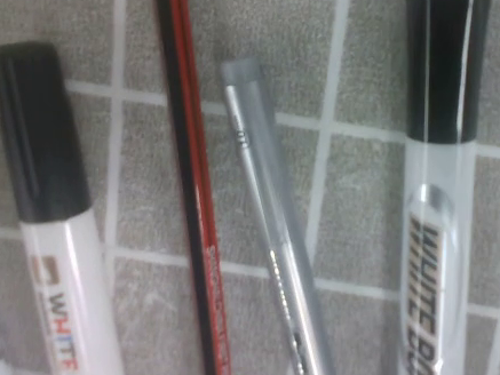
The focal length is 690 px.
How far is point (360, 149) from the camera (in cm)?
15.9
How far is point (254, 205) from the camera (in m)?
0.158
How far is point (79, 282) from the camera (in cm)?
16.2
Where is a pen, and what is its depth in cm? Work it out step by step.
Position in the image: (445, 13)
Endpoints: (404, 202), (471, 203)
Apparent size = sqrt((471 - 404)^2 + (203 - 202)^2) = 67 px
Physical size ≈ 1.4 cm
Distance from the camera = focal length * physical size / apparent size = 690 * 1.4 / 67 = 14.4 cm
